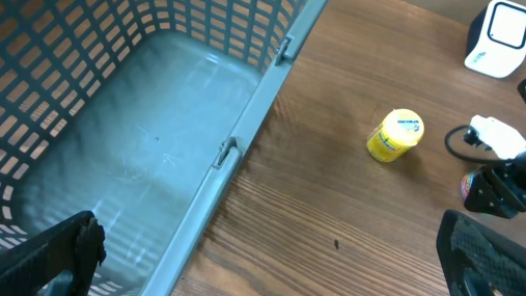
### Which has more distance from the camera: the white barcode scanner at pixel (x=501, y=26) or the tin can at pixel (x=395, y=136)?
The white barcode scanner

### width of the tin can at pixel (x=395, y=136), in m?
0.052 meters

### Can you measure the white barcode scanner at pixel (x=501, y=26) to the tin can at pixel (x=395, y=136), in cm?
35.4 centimeters

